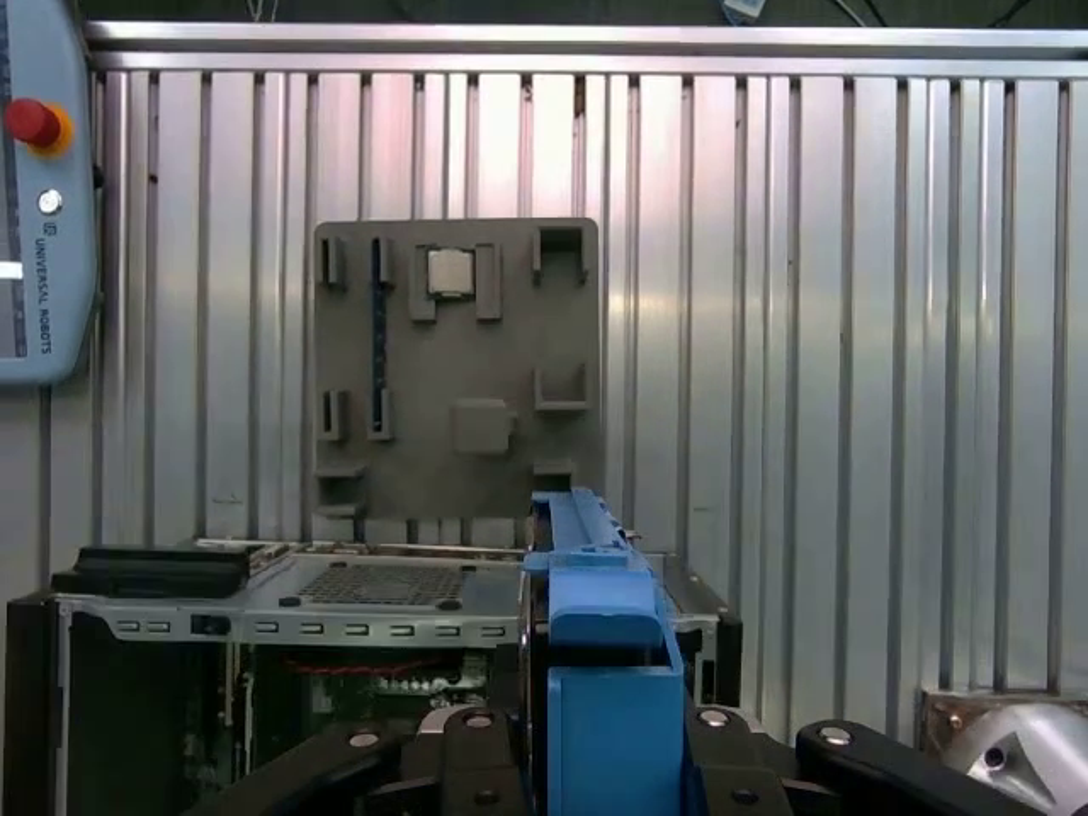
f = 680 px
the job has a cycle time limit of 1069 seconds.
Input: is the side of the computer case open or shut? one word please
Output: open
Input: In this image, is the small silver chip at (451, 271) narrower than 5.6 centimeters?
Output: yes
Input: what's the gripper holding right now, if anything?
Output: it's holding a blue plastic part between its black fingers.
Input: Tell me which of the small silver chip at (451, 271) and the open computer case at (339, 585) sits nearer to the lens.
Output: open computer case
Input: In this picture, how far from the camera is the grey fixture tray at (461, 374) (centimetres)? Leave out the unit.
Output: 49.3
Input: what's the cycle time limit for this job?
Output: 1069 seconds
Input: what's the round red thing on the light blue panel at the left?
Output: it's the emergency stop button on the robot's teach pendant.
